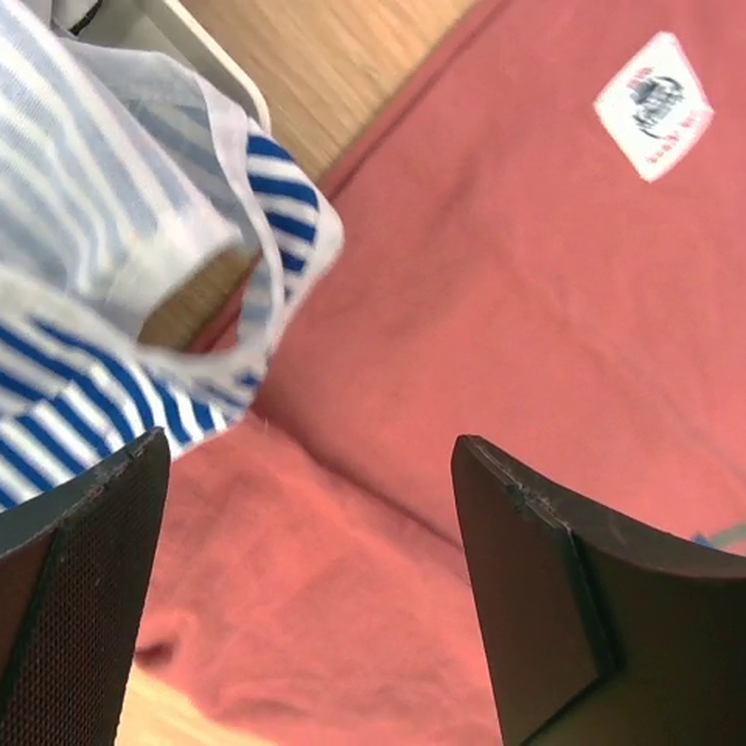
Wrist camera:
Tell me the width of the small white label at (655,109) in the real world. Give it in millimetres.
42 millimetres
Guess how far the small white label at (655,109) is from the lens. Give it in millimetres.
244 millimetres
